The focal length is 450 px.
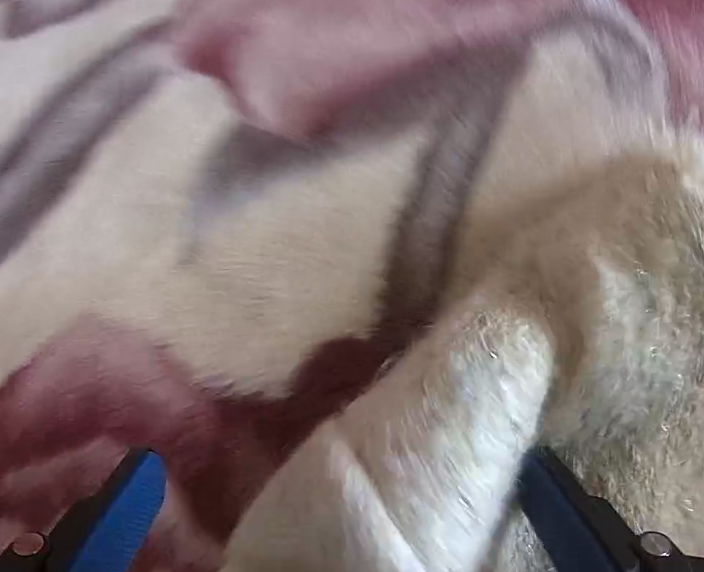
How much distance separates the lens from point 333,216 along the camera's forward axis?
0.417 ft

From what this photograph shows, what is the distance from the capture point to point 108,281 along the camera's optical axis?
0.455 ft

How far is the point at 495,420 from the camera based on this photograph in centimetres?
9.3

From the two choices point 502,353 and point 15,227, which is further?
point 15,227

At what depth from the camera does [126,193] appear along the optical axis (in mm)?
147

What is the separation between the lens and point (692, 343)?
9.2 cm

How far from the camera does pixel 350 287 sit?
0.12 meters

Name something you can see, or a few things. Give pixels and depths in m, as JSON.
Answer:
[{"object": "floral plush blanket", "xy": [189, 206], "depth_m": 0.140}, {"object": "cream fluffy garment", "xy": [662, 337], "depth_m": 0.094}]

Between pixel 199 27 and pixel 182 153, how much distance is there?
0.07 metres

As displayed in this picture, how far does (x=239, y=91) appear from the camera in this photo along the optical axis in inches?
5.82

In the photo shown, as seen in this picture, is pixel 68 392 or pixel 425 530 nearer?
pixel 425 530

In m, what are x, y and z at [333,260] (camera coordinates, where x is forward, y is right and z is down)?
(0.124, -0.005, -0.007)

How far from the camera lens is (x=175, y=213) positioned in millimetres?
140

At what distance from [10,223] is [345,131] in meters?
0.16

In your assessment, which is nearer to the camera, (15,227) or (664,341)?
(664,341)

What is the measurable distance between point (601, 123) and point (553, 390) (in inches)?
3.20

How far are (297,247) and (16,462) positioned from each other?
0.466 ft

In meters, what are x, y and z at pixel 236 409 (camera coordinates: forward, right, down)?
(0.120, -0.033, 0.035)
